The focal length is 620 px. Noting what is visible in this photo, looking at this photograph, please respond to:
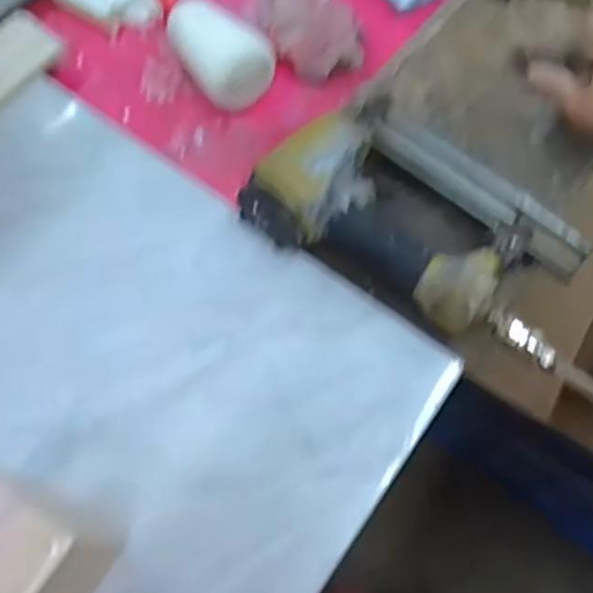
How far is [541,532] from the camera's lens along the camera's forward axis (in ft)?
3.280

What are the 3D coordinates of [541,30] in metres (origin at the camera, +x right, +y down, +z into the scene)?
(0.233, -0.252, 0.576)

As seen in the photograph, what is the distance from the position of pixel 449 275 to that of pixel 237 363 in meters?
0.164

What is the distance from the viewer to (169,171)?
49.4cm

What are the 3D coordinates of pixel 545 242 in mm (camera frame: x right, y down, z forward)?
(192, -41, 473)

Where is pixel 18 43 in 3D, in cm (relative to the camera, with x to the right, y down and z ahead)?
(-24.9, -22.6, 55.8)

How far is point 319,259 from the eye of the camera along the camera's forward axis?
0.478m

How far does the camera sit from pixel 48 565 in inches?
12.19

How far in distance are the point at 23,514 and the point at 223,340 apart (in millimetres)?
183

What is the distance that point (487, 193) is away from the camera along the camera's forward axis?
1.592 ft

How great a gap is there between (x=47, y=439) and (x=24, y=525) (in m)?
0.124

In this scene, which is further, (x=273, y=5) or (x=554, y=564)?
(x=554, y=564)

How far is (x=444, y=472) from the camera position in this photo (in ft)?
3.443

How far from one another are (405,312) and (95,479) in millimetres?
246

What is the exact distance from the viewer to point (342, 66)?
1.793ft

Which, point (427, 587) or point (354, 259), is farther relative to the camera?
point (427, 587)

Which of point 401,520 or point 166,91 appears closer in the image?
point 166,91

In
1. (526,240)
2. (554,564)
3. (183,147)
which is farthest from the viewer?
(554,564)

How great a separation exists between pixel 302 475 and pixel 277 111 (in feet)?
1.015

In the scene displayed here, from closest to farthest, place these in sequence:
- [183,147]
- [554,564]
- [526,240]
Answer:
[526,240], [183,147], [554,564]

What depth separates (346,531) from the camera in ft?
1.366

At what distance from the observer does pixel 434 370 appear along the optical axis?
0.448 metres

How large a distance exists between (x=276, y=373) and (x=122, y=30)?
36.8 cm
